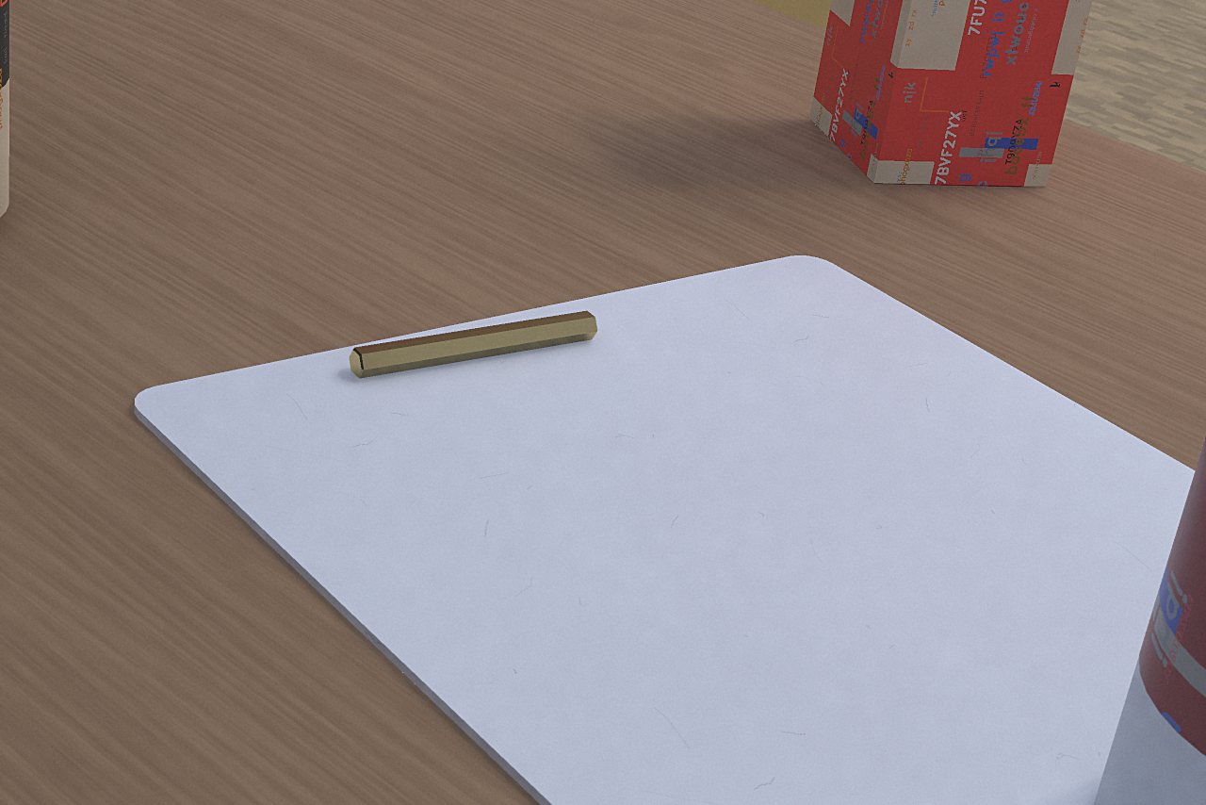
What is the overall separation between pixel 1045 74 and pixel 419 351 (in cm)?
30.6

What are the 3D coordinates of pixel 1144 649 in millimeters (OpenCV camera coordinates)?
(109, 50, 415)

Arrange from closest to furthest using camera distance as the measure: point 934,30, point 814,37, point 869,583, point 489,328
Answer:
point 869,583
point 489,328
point 934,30
point 814,37

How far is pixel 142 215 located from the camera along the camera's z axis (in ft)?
2.141

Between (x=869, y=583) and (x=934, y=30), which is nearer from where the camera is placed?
(x=869, y=583)

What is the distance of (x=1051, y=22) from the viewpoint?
29.67 inches

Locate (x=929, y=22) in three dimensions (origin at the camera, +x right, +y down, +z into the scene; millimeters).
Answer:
(118, -137, 740)

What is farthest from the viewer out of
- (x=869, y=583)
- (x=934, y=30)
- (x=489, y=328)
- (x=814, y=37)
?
(x=814, y=37)

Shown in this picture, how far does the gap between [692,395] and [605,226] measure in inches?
4.94

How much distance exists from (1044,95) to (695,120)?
134 millimetres

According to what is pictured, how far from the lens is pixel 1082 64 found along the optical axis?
4.159 m

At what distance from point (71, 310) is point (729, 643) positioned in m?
0.228

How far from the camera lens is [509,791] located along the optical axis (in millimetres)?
422

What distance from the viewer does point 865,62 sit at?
0.771m

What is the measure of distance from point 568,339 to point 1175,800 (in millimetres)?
256

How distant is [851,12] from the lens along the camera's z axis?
2.568ft

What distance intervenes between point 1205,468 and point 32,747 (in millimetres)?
238

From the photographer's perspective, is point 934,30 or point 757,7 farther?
point 757,7

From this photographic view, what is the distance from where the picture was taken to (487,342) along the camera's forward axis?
58.7 cm

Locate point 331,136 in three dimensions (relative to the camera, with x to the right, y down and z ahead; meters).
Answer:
(-0.097, -0.095, 0.736)

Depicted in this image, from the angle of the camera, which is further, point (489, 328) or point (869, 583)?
point (489, 328)

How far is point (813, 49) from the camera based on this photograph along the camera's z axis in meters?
0.908

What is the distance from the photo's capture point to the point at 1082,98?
3955mm
